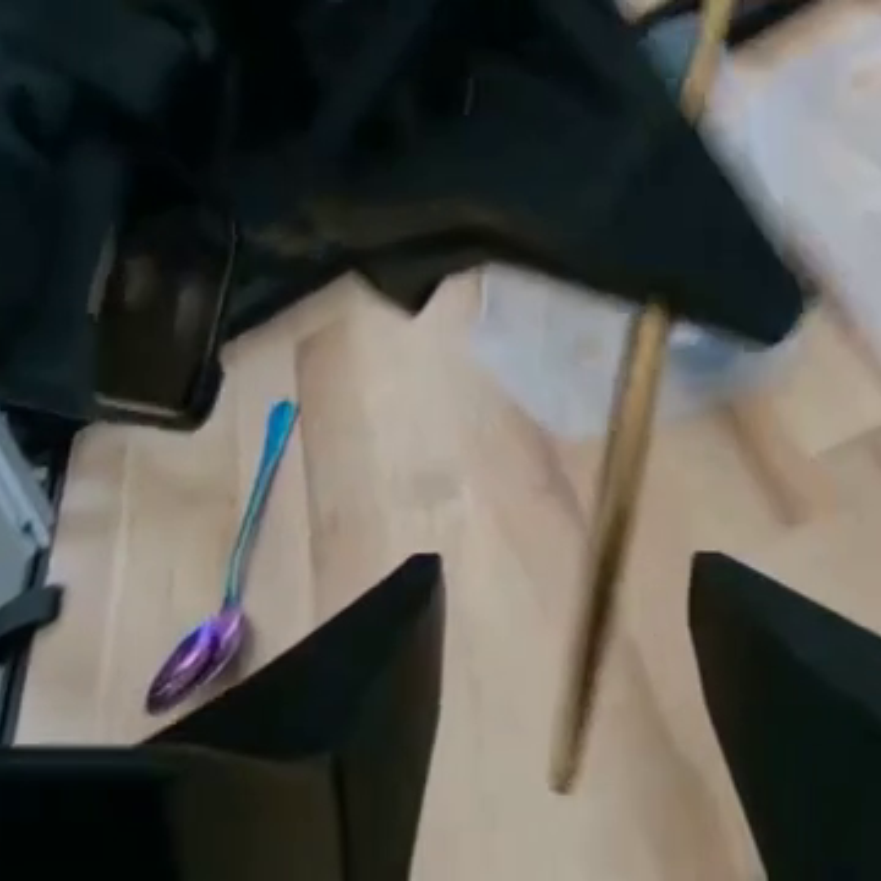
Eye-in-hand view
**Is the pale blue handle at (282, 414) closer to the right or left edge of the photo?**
Left.

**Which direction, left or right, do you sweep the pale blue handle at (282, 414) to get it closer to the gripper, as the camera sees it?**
Right.

